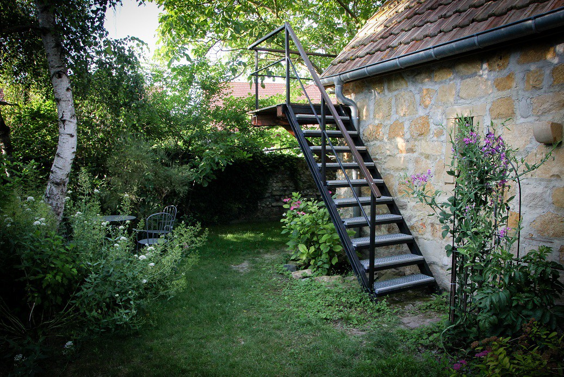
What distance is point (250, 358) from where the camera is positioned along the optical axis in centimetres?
298

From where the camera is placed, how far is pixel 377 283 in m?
4.01

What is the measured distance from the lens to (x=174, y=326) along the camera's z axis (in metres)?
3.61

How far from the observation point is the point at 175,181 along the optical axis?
293 inches

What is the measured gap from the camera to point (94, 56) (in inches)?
221

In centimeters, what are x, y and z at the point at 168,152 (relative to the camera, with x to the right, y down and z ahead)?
(-245, -77, 841)

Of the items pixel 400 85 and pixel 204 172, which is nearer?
pixel 400 85

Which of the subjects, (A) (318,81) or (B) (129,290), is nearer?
(B) (129,290)

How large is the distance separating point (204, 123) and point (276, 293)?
491 cm

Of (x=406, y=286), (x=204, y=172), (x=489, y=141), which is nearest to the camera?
(x=489, y=141)

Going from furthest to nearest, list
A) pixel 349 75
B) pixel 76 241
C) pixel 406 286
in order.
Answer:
pixel 349 75 > pixel 406 286 > pixel 76 241

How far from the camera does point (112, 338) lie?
10.9 ft

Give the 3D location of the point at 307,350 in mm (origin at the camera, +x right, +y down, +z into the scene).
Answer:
(203, 1285, 3086)

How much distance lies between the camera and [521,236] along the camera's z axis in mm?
3461

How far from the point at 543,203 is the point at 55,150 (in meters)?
7.53

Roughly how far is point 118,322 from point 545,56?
4203 mm

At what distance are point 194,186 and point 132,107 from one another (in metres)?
3.05

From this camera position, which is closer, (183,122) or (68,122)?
(68,122)

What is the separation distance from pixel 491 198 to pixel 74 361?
3362mm

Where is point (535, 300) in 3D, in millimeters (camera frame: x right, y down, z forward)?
(1706, 752, 2615)

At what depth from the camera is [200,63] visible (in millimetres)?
8141

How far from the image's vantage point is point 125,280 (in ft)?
10.8

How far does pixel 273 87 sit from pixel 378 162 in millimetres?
19819
